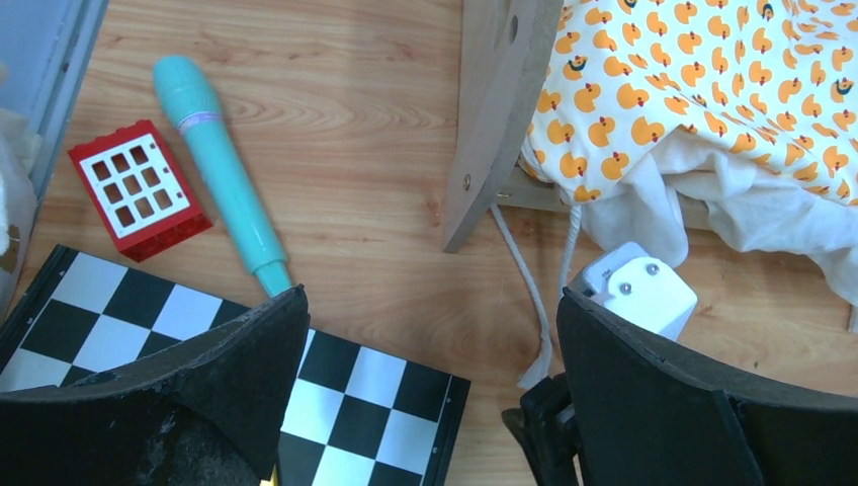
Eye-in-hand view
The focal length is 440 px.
<question>If the items were listed from top to bottom as they appear in the image, would the teal pen seen at (186, 93) come after the red block seen at (147, 205)?</question>
<answer>no</answer>
<question>If the teal pen seen at (186, 93) were nudged away from the picture's centre line, which way would it travel, right or left?</question>
<answer>left</answer>
